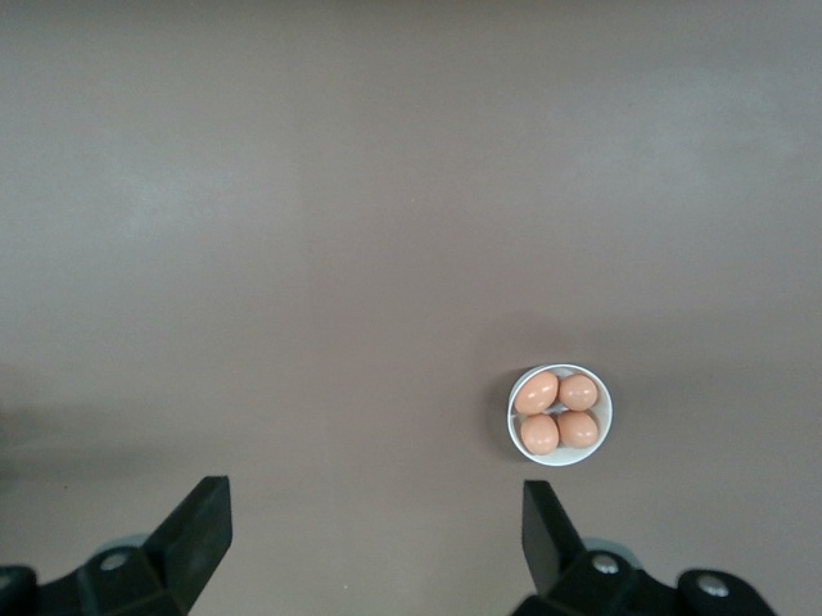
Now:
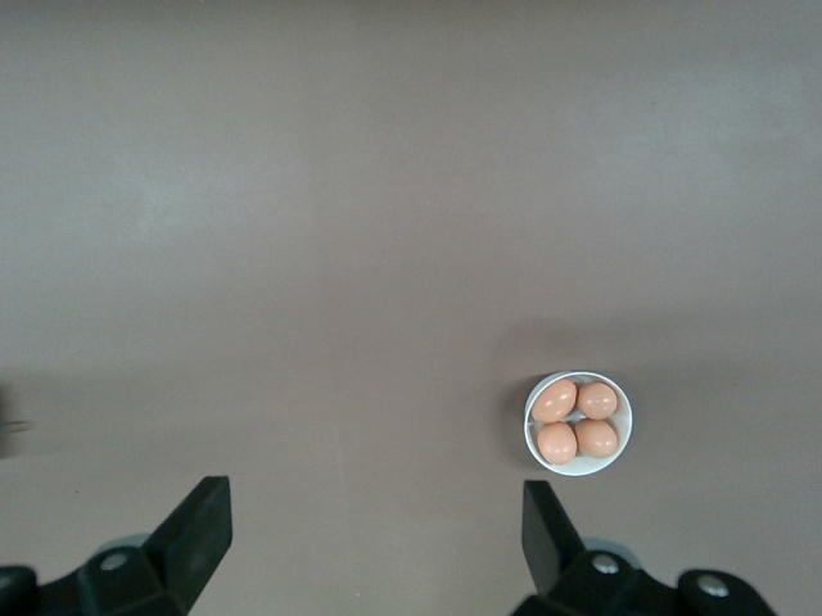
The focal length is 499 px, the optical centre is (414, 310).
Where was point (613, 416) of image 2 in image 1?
[593, 407]
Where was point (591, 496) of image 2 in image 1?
[573, 487]
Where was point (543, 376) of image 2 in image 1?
[526, 369]
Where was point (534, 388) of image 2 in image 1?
[518, 380]
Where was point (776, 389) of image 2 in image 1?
[752, 382]
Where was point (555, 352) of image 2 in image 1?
[538, 346]
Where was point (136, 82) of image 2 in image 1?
[127, 82]
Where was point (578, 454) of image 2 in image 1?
[560, 445]
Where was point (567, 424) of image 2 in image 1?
[549, 415]
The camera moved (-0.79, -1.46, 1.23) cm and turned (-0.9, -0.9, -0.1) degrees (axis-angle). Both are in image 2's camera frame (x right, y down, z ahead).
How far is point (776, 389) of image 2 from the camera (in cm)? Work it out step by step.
Match in image 1: (752, 382)
Lens distortion: small
With the camera's turn undone = (752, 382) rotated by (0.9, 0.9, 0.1) degrees = (763, 375)
Shift in y = 375 − 389 = -14 px
Pixels from centre = 375 − 310 = 65 px
Depth = (focal length × move down − pixels from centre × move ahead) / shift = (499 × (-1.46) − 65 × 1.23) / (-14) = (-728.54 − 79.95) / (-14) = -808.49 / (-14) = 57.7 cm
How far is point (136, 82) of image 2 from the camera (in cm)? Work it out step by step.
Match in image 1: (127, 82)
Lens distortion: small
With the camera's turn undone = (127, 82) rotated by (0.9, 0.9, 0.1) degrees = (136, 74)
Shift in y = 74 − 82 = -8 px, too small to triangulate
Depth ≈ 51.8 cm
